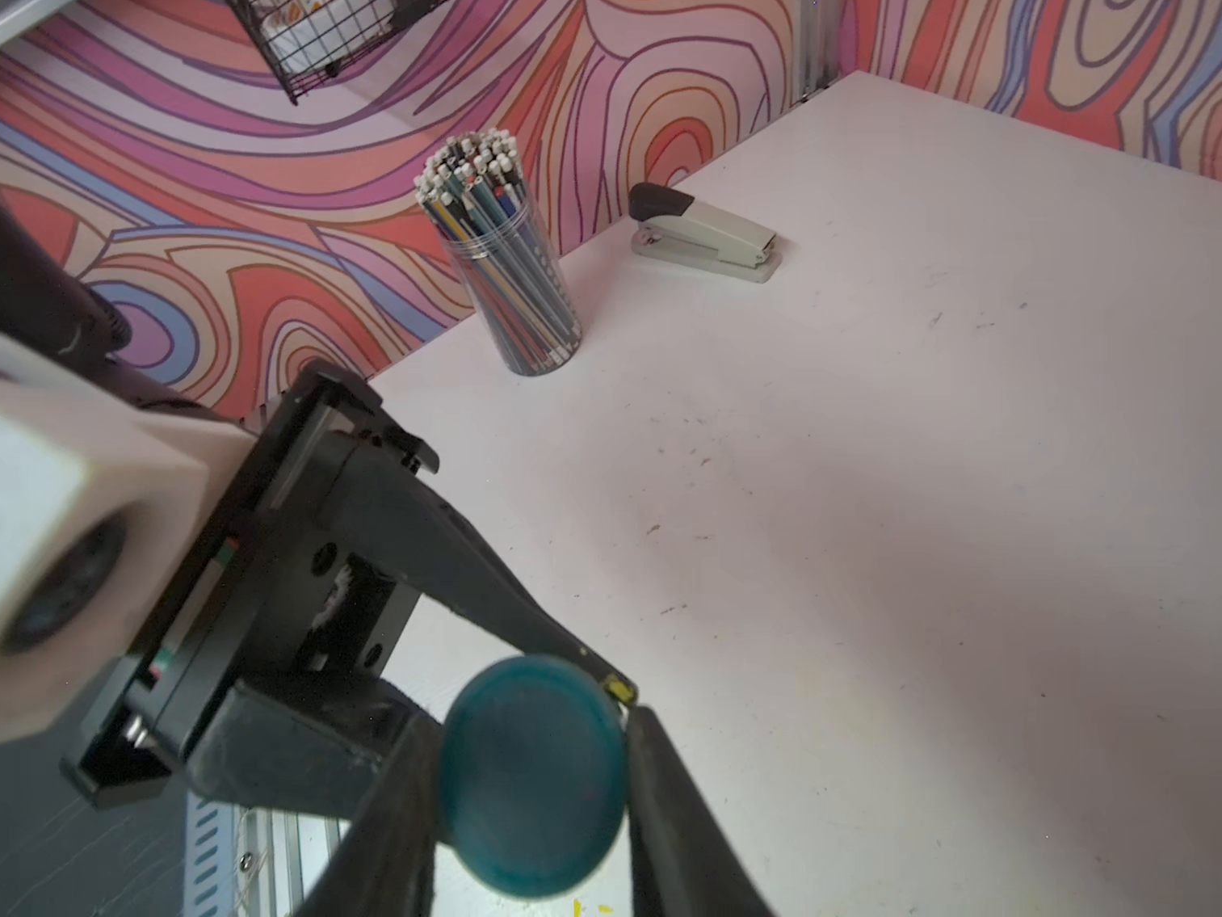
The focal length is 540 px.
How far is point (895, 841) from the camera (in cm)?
25.9
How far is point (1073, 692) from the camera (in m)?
0.27
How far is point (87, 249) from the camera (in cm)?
50.9
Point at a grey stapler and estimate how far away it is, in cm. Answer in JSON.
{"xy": [694, 235], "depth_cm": 50.2}
